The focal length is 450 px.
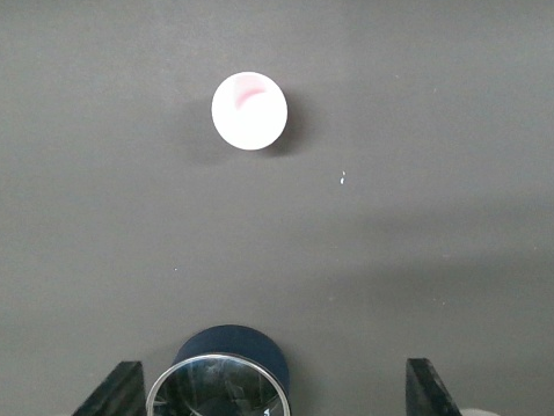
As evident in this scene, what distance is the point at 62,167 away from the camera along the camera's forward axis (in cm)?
56.8

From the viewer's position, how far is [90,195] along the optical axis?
0.573 m

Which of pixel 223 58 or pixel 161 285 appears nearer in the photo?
pixel 223 58

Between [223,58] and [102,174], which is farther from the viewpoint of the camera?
[102,174]

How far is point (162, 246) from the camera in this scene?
0.582 meters

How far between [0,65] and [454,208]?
1.868ft

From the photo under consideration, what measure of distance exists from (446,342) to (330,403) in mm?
181

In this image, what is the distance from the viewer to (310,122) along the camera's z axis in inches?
21.17

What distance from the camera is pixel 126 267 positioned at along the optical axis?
590mm

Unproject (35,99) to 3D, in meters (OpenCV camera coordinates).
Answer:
(-0.286, -0.129, 0.552)

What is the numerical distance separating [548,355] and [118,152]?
0.622 metres

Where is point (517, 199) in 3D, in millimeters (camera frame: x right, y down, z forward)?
(299, -10, 539)

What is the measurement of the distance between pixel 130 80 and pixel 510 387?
63.7cm

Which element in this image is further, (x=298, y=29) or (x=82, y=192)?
(x=82, y=192)

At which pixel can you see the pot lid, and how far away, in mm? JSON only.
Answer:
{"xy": [275, 406], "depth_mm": 535}

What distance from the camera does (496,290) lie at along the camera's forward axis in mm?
565

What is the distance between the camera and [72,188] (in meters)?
0.572

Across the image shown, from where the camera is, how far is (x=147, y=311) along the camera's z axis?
60.2 cm
